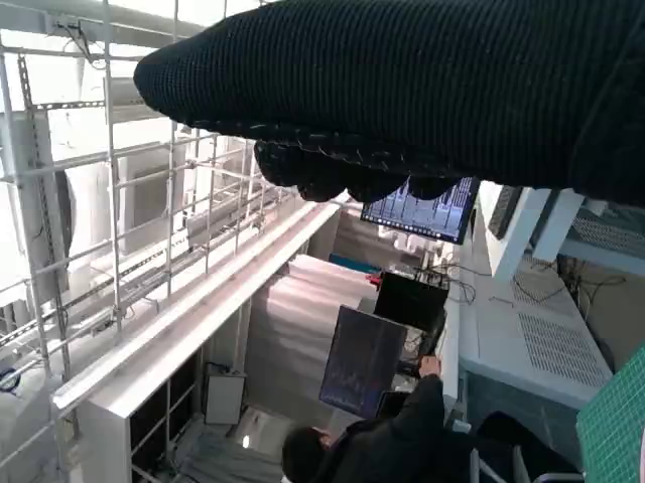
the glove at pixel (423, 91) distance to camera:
6.1 cm
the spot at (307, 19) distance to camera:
6.6 cm
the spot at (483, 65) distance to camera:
5.8 cm
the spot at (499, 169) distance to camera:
6.2 cm
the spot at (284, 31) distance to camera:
6.7 cm
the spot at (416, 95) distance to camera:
6.2 cm
